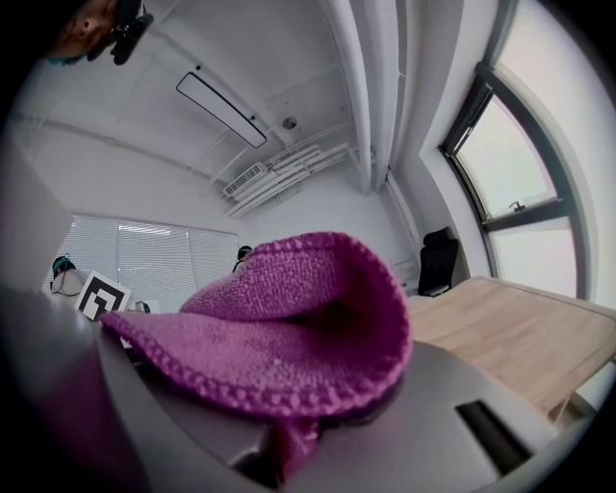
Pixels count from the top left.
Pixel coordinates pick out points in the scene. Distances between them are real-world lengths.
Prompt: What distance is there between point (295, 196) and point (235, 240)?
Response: Roughly 60.4 inches in a straight line.

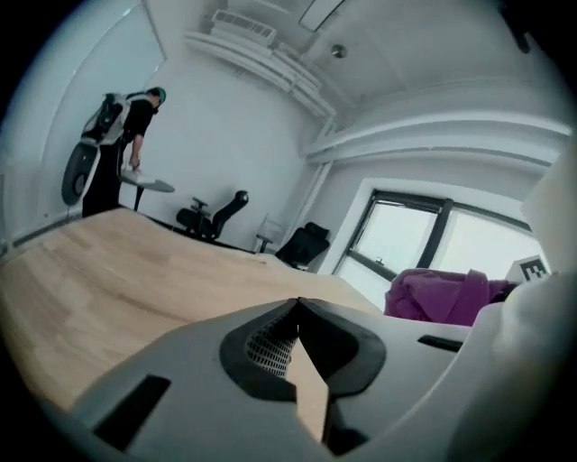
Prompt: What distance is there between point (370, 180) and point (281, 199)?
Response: Roughly 54.2 inches in a straight line.

